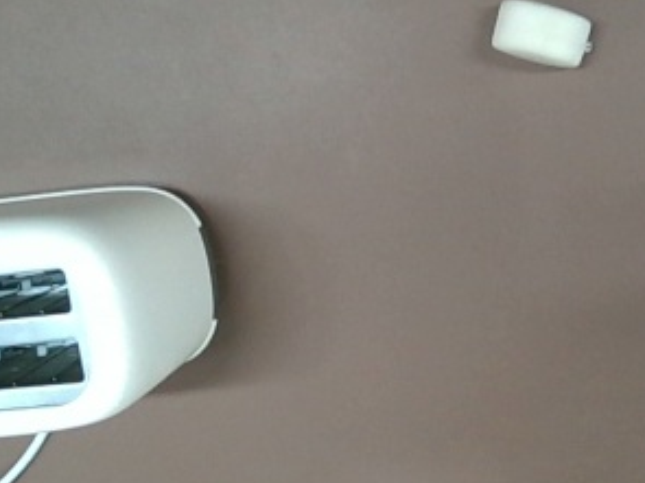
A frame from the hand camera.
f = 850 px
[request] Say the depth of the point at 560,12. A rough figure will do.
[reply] It's 55 centimeters away.
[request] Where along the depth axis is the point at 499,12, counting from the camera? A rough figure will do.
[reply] It's 57 centimeters away.
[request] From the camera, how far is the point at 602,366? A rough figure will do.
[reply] About 61 centimeters from the camera.
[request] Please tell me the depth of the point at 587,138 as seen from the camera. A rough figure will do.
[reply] About 59 centimeters.
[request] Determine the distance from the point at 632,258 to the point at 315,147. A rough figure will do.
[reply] 24 centimeters or so.
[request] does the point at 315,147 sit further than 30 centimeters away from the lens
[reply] yes
